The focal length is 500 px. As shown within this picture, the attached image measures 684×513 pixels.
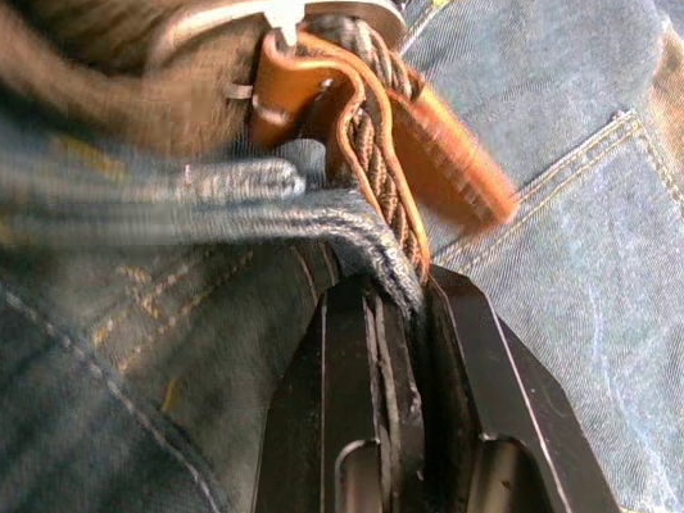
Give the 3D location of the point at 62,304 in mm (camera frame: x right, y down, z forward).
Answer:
(-54, 9, 97)

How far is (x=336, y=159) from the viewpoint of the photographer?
3.36 inches

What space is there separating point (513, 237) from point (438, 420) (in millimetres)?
107

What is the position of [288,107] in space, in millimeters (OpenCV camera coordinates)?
(-9, -26, 88)

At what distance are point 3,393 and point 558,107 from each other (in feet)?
0.651

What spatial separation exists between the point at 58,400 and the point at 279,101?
69mm

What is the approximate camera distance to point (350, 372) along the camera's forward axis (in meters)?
0.064

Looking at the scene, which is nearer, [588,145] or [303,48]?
[303,48]

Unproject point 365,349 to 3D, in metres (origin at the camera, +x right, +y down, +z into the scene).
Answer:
(0.003, 0.012, 0.067)

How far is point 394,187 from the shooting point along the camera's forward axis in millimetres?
87

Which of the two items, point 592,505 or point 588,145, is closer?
point 592,505

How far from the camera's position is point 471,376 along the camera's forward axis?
0.064 m

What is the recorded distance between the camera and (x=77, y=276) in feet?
0.317

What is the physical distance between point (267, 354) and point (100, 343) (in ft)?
0.107

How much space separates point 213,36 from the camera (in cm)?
7.6

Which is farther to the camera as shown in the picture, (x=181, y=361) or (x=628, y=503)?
(x=628, y=503)

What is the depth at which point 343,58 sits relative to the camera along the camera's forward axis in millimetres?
84

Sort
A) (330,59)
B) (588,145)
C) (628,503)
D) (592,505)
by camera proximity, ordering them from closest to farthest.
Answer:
(592,505) → (330,59) → (628,503) → (588,145)

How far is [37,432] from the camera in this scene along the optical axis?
3.68 inches

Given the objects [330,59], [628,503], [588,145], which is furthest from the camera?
[588,145]

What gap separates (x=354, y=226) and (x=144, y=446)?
6.2 cm

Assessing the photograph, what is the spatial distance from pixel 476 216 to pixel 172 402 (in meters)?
0.074

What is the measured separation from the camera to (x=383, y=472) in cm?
6.0
